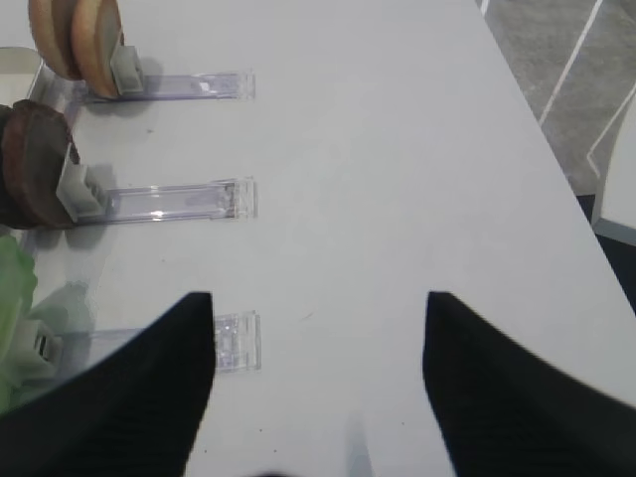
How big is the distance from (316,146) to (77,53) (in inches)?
8.37

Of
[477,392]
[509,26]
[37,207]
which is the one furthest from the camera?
[509,26]

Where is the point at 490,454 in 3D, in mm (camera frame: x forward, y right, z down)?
(83, 29, 39)

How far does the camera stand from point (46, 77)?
46.8cm

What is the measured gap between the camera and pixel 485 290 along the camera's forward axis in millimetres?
356

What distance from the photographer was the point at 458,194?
1.350 ft

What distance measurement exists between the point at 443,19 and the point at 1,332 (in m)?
0.54

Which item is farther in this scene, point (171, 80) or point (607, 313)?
point (171, 80)

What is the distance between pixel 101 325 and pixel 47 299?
0.05m

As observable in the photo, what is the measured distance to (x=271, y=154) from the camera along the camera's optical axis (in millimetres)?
434

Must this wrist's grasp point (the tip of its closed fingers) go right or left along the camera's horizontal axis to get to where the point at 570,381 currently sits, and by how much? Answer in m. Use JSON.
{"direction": "right", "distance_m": 0.041}

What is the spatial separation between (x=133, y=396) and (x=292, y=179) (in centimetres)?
35.0

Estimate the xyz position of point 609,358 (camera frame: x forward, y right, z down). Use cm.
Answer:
(32.8, 19.4, 9.1)

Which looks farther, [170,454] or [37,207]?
[37,207]

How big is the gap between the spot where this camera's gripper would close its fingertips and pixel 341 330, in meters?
0.22

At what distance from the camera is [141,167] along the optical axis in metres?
0.42

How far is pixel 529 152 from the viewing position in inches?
17.45

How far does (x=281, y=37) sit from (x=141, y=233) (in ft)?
0.94

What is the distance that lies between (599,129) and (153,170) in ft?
5.27

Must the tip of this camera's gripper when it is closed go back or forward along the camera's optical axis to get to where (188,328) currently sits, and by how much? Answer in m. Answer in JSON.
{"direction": "back", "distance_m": 0.024}

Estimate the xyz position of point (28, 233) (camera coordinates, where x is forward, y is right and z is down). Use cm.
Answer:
(37.6, -22.5, 0.7)

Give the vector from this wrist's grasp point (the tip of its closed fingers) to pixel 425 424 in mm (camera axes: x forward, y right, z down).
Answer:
(177, 65, 99)

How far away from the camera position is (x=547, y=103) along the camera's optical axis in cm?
166.8

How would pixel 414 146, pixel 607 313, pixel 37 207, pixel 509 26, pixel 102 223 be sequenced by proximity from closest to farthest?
pixel 37 207 → pixel 607 313 → pixel 102 223 → pixel 414 146 → pixel 509 26

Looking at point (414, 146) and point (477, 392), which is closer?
point (477, 392)

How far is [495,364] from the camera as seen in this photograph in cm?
8.4

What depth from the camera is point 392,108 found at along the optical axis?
1.559 ft
